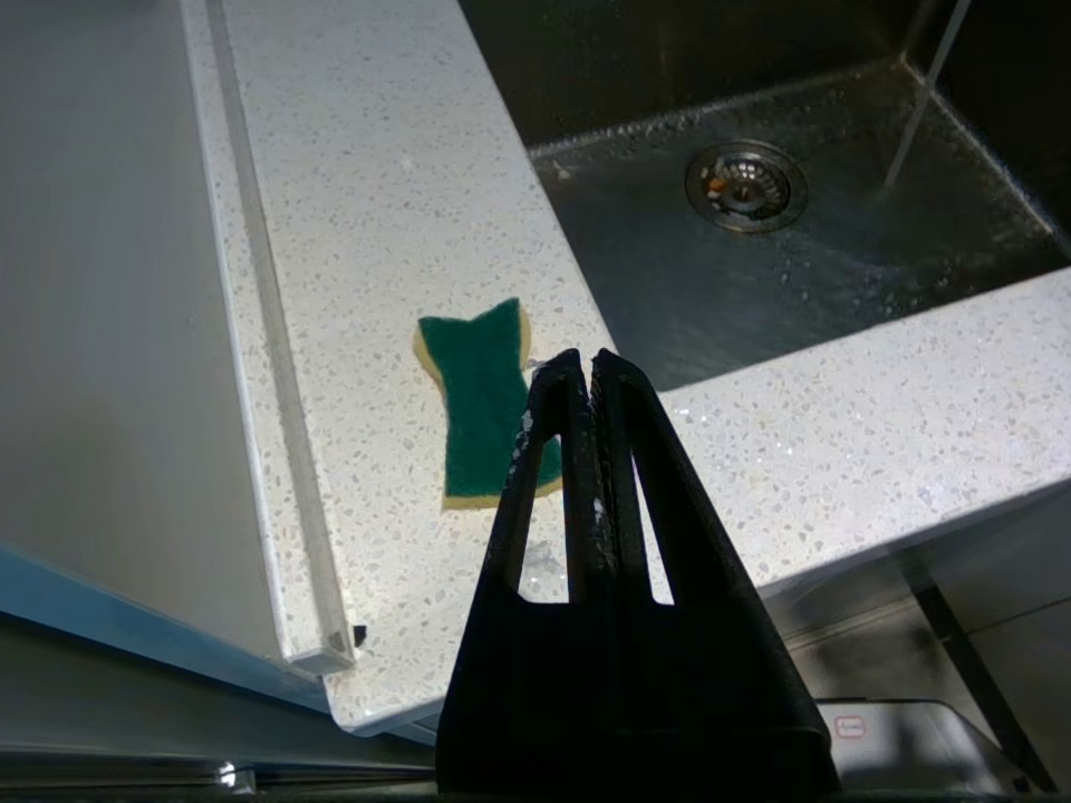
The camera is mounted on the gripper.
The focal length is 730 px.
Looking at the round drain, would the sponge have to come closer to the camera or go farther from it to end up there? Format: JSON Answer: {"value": "farther"}
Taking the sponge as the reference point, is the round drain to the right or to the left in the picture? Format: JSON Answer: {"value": "right"}
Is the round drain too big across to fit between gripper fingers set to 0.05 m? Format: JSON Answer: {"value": true}
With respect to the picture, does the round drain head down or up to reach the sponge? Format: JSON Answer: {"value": "down"}
